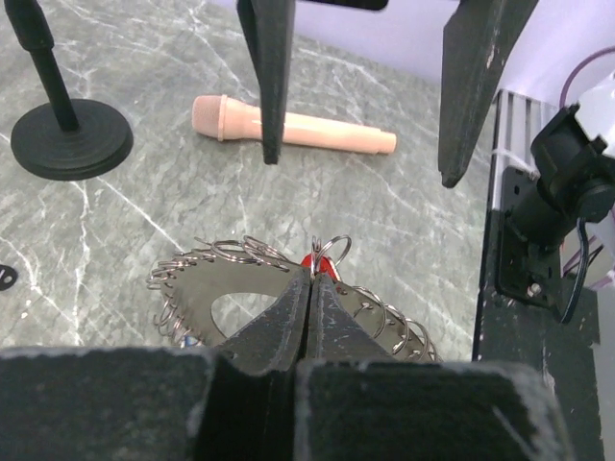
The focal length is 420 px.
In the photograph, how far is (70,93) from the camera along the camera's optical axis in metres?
0.491

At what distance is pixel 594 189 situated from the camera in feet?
1.132

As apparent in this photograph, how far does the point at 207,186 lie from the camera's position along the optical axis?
0.440 m

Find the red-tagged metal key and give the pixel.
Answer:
(326, 271)

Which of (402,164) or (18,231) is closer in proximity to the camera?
(18,231)

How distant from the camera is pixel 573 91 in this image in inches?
24.10

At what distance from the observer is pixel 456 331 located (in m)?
0.381

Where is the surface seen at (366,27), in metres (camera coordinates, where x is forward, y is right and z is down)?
(0.635, 0.092, -0.314)

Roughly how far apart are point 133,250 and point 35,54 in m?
0.182

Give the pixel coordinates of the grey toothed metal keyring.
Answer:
[204, 277]

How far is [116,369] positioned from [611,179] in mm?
425

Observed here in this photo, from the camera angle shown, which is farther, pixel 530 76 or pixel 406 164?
pixel 530 76

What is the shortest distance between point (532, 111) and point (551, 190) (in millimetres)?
312

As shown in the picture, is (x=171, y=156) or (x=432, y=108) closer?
(x=171, y=156)

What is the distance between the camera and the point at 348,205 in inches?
17.85

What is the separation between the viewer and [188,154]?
0.462m

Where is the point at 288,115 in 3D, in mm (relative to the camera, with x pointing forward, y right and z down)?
(473, -20, -130)

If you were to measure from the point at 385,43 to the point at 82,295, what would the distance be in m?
0.551

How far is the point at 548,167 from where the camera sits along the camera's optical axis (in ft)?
1.244
